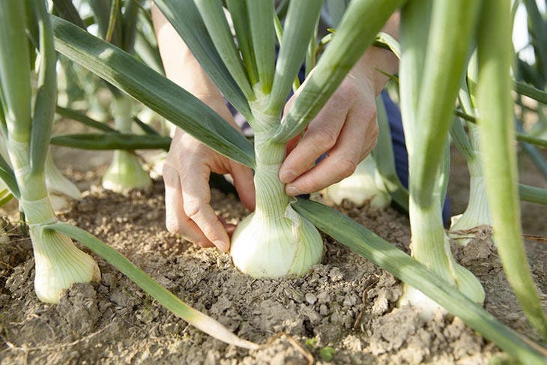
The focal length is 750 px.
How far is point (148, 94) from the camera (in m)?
0.808
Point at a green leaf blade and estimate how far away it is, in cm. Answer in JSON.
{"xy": [152, 90], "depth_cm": 81.1}
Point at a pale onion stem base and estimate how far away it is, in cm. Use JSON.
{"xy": [436, 260], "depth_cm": 77.5}
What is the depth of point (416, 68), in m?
0.691
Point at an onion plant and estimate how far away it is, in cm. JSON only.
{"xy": [474, 166], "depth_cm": 96.5}
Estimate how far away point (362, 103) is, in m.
0.901
